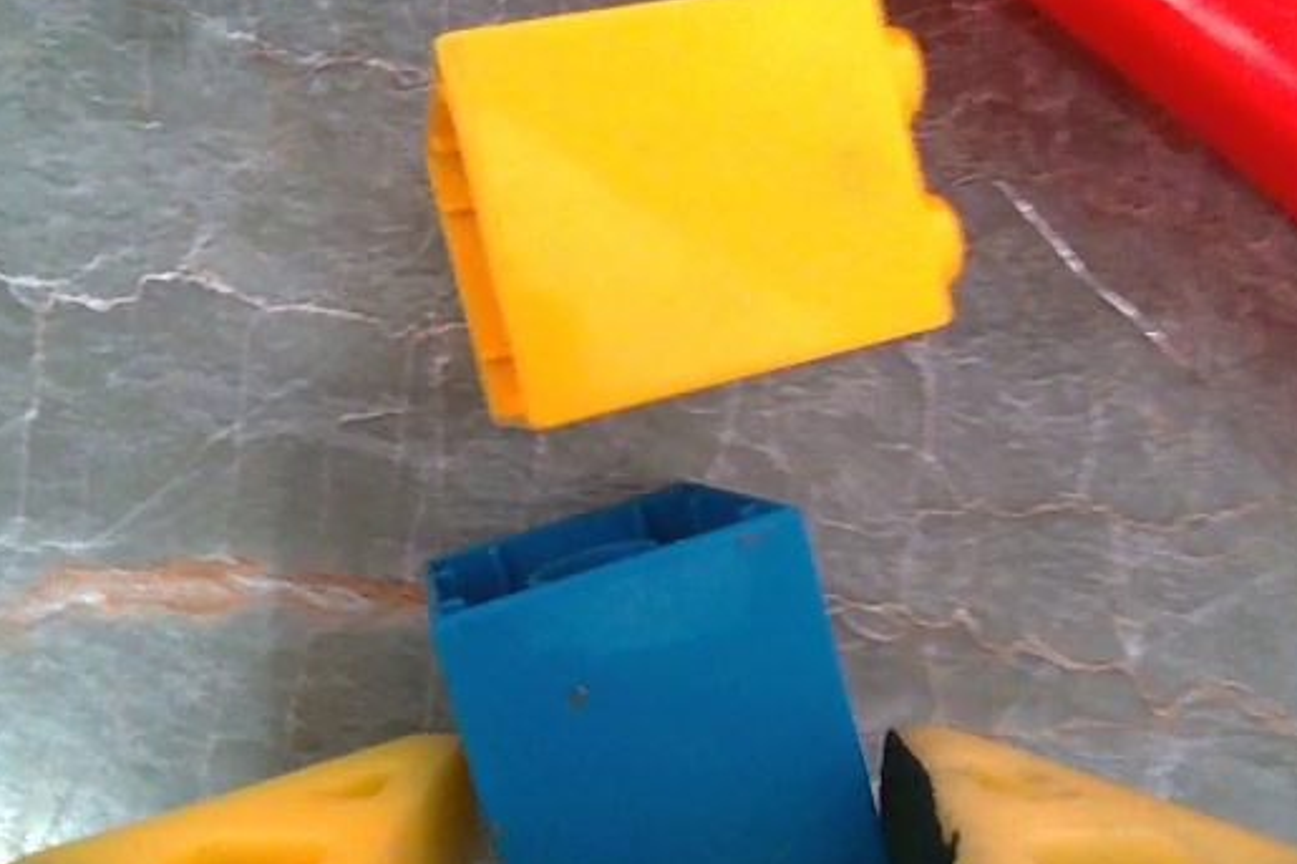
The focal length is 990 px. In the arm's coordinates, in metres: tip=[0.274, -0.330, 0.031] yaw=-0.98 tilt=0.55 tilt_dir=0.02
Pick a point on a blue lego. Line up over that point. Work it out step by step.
Blue lego: at (645, 678)
Spot straight below the gripper: (670, 782)
Gap right in the image ≈ -0.006 m
Gap up in the image ≈ 0.014 m
Image right, in the arm's axes = (cos(yaw), sin(yaw)) = (cos(-0.98), sin(-0.98)) = (0.557, -0.830)
Image up, in the arm's axes = (-sin(yaw), cos(yaw)) = (0.830, 0.557)
Move = gap right * image right + gap up * image up = -0.006 * (0.557, -0.830) + 0.014 * (0.830, 0.557) = (0.008, 0.013) m
Target = tip + move = (0.274, -0.330) + (0.008, 0.013) = (0.282, -0.317) m
Length of the move = sqrt(0.008^2 + 0.013^2) = 0.015 m
Lined up to begin with (within 0.02 m)? 0.015 < 0.02, so yes
